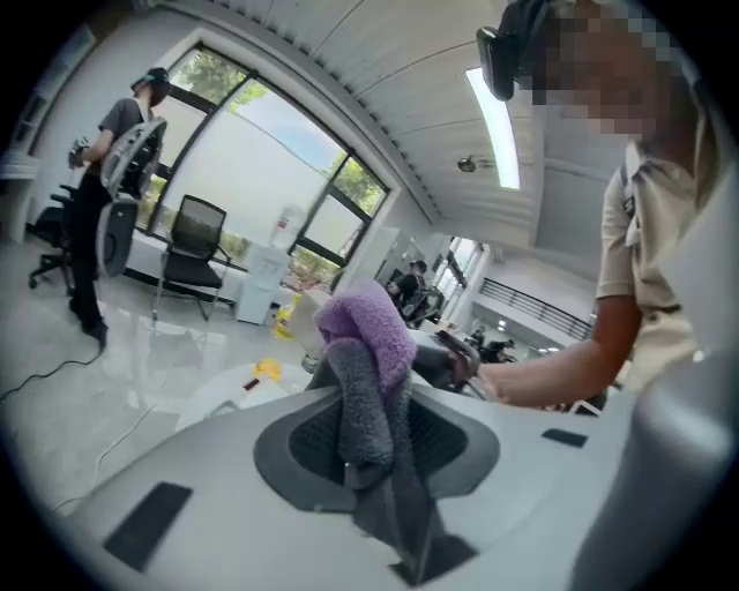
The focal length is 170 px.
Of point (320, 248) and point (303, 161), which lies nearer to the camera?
point (303, 161)
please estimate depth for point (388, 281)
2.6 m
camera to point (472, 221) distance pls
2.8 m
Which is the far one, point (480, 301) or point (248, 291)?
point (480, 301)
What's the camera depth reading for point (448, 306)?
6.7 m
